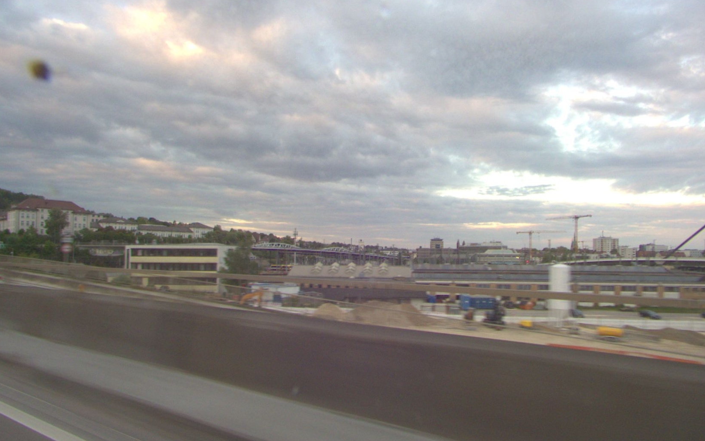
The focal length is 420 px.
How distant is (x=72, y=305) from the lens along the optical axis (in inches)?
225

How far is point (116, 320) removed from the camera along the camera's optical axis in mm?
5016

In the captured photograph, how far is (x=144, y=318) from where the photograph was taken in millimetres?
4766

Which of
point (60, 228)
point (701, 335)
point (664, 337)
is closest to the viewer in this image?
point (60, 228)

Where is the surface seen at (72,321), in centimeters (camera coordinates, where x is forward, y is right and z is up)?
(556, -371, -129)

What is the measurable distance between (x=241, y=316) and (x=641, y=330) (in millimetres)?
63118

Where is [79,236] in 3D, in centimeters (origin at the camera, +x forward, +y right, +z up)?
(3022, -1949, -115)

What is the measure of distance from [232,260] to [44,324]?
248ft

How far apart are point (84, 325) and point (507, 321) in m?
73.3

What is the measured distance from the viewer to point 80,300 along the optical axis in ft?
18.3

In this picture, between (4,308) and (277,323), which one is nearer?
(4,308)

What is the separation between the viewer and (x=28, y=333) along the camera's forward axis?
6.05 meters

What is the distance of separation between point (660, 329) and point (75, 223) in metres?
81.1

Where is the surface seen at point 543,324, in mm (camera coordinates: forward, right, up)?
(60207, 27834, -14525)

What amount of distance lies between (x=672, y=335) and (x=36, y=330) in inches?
2883

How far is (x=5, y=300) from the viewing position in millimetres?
6832

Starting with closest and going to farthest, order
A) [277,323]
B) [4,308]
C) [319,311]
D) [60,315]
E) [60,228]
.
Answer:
[60,315]
[4,308]
[277,323]
[319,311]
[60,228]

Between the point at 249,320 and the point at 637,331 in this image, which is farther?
the point at 637,331

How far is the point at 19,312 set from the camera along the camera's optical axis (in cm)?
644

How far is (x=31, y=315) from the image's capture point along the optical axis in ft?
20.3

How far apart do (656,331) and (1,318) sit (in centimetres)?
7318

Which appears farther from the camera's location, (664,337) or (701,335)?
(701,335)

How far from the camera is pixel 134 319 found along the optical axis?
4.86 m
